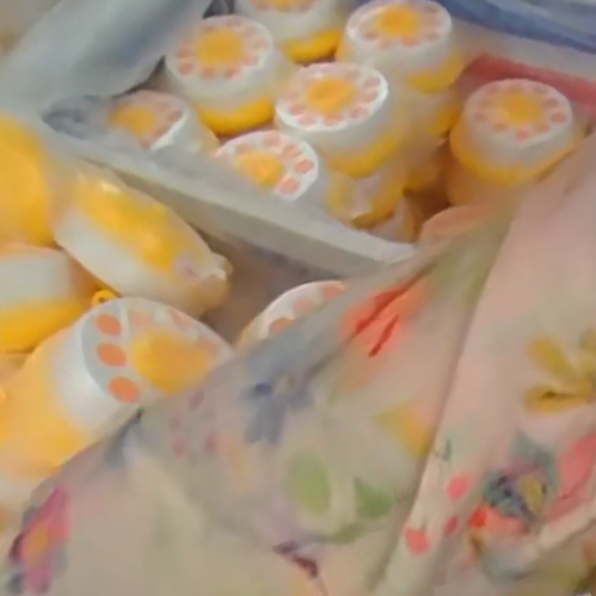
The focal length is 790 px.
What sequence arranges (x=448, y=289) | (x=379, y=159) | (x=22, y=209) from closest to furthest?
(x=448, y=289) → (x=22, y=209) → (x=379, y=159)

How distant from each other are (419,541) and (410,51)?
2.993ft

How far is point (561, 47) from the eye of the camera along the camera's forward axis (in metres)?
1.09

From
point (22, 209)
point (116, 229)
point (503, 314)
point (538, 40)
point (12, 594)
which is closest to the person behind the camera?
point (503, 314)

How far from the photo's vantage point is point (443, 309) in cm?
26.6

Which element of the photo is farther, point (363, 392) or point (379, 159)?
point (379, 159)

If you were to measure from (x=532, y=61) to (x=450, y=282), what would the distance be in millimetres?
951

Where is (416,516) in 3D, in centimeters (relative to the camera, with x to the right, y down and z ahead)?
(3.9, 7.1, 25.6)

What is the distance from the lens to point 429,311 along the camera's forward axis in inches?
10.68

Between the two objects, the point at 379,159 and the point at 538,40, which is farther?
the point at 538,40

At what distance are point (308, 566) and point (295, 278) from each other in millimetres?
502

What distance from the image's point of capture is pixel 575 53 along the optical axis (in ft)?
3.60

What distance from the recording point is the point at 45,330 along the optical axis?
0.69m

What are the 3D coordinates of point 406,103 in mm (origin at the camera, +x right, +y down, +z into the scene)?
(144, -258, 1042)

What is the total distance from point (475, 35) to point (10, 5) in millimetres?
713

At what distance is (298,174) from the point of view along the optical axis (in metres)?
0.88

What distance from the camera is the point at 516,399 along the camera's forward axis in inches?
9.56

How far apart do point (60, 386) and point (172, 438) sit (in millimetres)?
274

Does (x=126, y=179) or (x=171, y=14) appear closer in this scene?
(x=126, y=179)

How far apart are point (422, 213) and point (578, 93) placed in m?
0.28

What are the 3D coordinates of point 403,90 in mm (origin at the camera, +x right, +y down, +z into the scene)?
(139, -274, 1035)

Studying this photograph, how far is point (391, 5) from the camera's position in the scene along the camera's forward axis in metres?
1.13

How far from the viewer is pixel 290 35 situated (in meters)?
1.10
